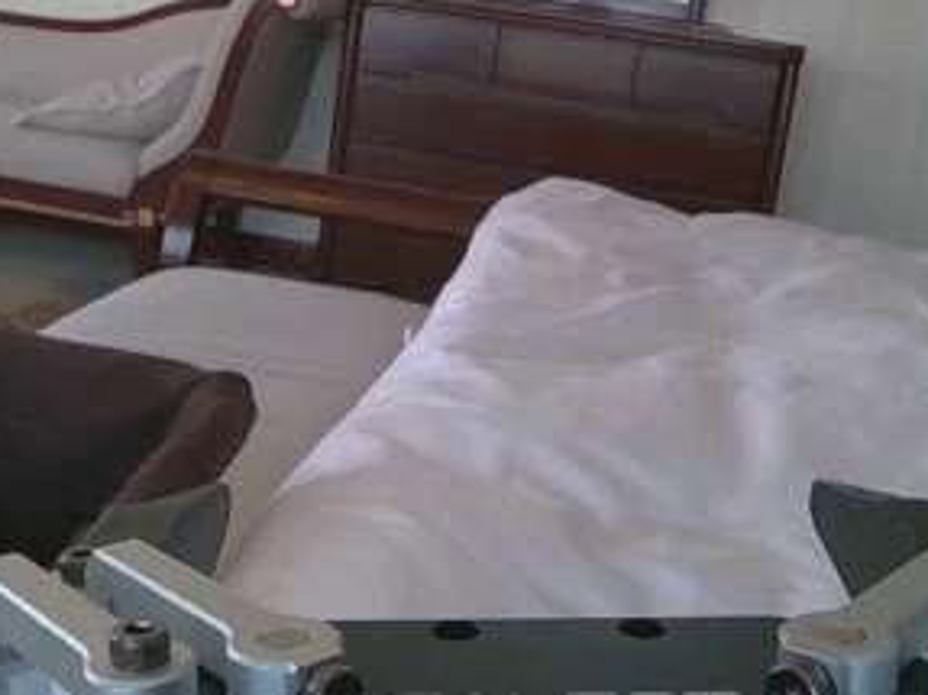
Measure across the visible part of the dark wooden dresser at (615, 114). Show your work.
Actual size ≈ 111.9 cm
Opposite edges: (343, 74), (785, 140)
Size in the image = √((785 - 343)² + (140 - 74)²) = 447 px
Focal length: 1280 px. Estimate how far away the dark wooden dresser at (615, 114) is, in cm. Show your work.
Depth = focal length × actual size / size in the image = 1280 × 111.9 / 447 = 320.4 cm
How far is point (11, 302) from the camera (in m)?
3.002
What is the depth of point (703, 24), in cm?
358.5
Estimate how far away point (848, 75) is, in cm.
358.2
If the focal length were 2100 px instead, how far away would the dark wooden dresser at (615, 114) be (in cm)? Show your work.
Depth = focal length × actual size / size in the image = 2100 × 111.9 / 447 = 525.7 cm
